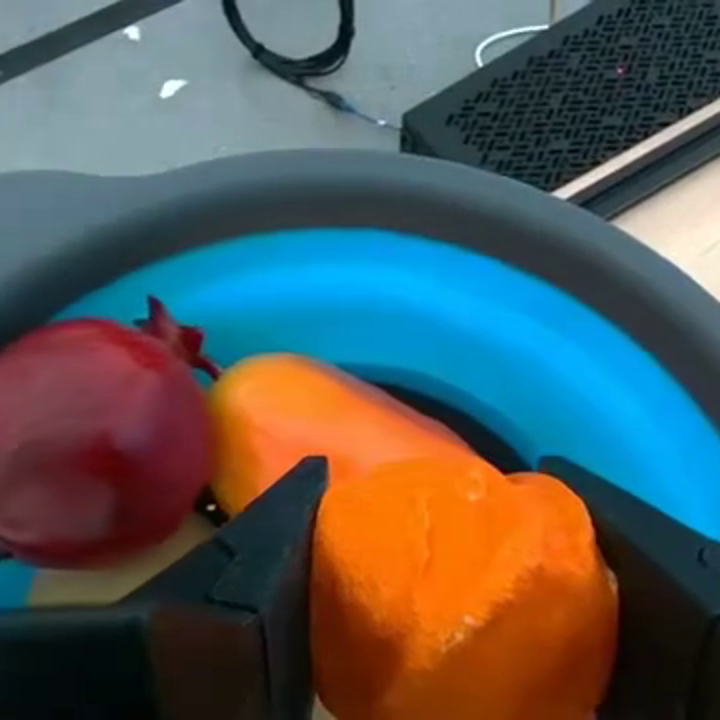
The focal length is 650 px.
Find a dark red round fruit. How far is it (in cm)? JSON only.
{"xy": [77, 441], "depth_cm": 11.1}
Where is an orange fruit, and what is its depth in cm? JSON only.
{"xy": [463, 581], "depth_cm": 7.3}
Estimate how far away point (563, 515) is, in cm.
8.2
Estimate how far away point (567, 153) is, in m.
0.703
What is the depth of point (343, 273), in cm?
14.6
